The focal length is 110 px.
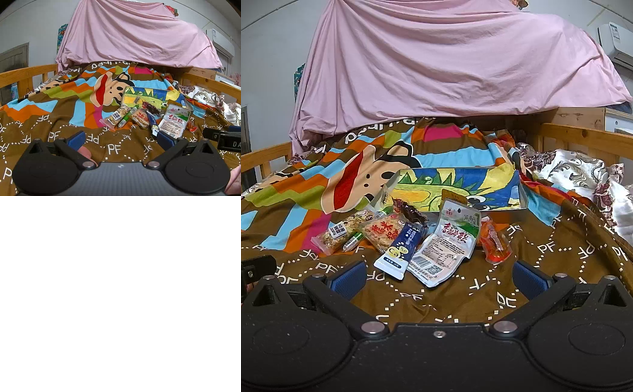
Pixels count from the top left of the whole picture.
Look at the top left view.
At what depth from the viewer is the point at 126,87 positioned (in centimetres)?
68.5

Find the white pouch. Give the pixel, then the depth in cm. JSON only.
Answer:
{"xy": [175, 120], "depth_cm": 37.7}

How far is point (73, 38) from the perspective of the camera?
33.04 inches

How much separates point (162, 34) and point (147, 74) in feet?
1.377

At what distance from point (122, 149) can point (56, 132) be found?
0.500ft

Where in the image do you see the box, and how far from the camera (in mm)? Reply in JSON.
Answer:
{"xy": [152, 95], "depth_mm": 669}

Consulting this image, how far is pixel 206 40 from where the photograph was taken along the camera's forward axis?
0.739 metres

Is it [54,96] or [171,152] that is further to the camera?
[54,96]

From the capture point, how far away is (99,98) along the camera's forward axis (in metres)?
0.548

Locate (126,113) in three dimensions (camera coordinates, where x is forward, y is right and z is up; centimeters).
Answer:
(42.2, 1.8, -3.3)

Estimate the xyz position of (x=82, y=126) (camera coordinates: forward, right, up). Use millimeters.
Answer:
(285, -104, -59)

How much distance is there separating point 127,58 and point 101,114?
2.000 feet

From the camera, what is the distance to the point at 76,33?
2.775 ft

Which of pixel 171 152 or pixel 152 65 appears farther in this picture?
pixel 152 65

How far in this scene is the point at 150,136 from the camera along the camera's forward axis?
33.2cm

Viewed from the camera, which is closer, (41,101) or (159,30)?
(41,101)

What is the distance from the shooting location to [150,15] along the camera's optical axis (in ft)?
2.506

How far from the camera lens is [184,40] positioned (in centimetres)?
74.0

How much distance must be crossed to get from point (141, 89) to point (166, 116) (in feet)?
1.054
